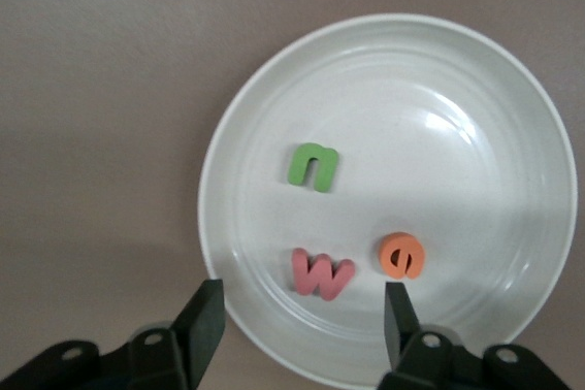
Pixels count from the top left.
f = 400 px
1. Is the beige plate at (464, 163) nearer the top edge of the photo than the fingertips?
Yes.
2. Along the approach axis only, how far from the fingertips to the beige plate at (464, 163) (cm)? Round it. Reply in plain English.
Still 7 centimeters.
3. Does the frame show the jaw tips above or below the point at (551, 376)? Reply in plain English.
In the frame, the jaw tips are above the point at (551, 376).
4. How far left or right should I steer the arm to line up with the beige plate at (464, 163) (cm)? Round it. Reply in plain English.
Just about 9 centimeters right.
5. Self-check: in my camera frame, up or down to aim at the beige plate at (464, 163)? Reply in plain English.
Go up to aim at the beige plate at (464, 163).
